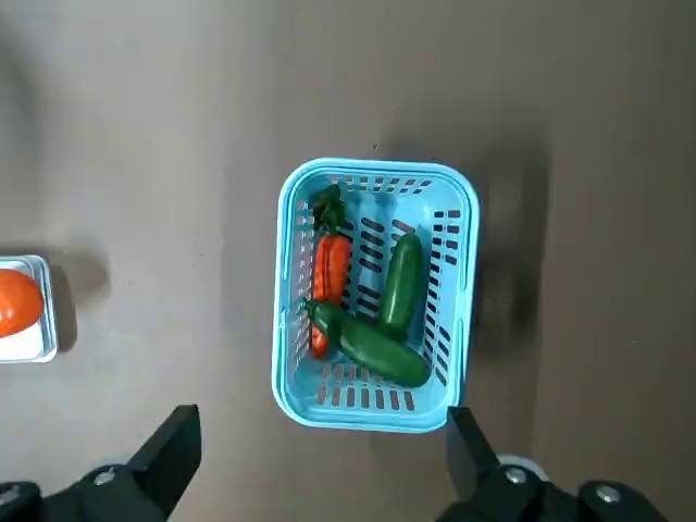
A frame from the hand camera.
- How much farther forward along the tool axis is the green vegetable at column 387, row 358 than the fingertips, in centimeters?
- 34.3 cm
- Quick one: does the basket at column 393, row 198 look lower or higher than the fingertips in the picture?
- higher
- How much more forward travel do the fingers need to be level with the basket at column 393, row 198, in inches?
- 16.6 in
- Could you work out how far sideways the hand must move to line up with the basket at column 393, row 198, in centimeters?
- 6.5 cm to the right
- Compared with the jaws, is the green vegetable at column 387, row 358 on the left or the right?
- right
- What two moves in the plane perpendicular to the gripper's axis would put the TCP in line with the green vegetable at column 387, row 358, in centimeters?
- 5.3 cm to the right and 10.1 cm down
